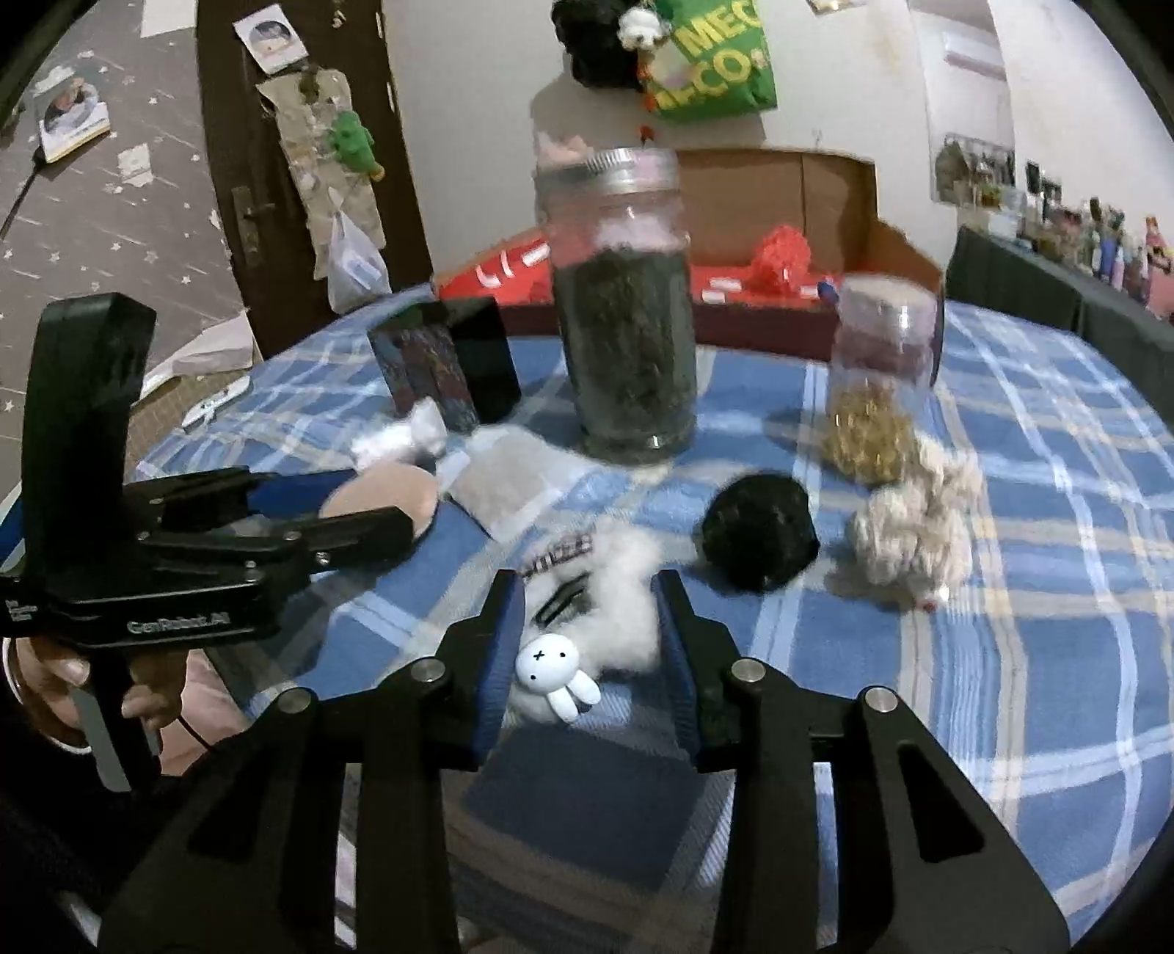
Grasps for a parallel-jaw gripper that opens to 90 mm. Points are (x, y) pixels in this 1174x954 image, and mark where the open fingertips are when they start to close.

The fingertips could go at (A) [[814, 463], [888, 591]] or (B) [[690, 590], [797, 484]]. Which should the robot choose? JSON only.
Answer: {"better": "B", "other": "misses"}

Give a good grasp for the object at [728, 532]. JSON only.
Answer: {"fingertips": [[674, 554], [828, 530]]}

